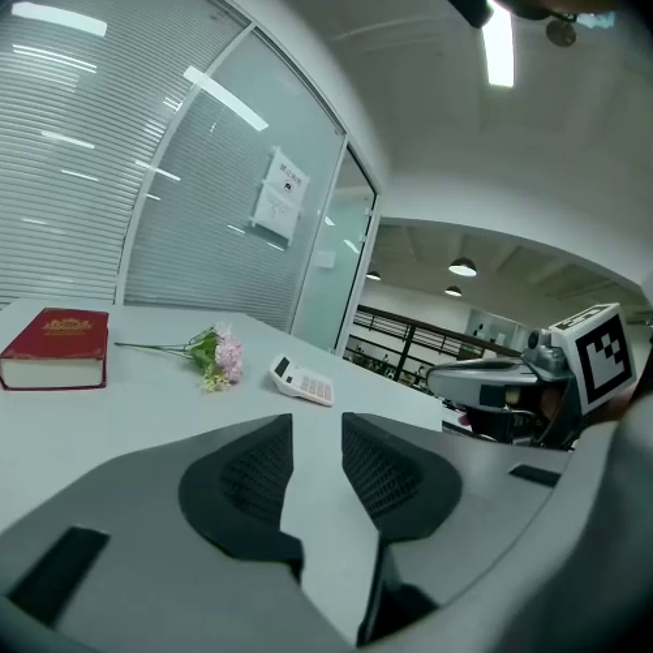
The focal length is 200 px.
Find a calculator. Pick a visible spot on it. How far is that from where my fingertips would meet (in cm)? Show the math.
Where the fingertips would meet: at (328, 413), depth ≈ 11.0 cm
Calculator: at (304, 379), depth ≈ 42.8 cm
Ahead = object depth - fingertip depth = 42.8 - 11.0 = 31.8 cm
Right of the fingertips ≈ -3.2 cm
Down from the fingertips ≈ 7.4 cm
Straight-line distance = sqrt(ahead^2 + right^2 + down^2) = sqrt(31.8^2 + (-3.2)^2 + 7.4^2) = 32.8 cm
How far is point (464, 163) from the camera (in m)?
1.829
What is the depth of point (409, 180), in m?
2.236
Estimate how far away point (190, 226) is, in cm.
76.5
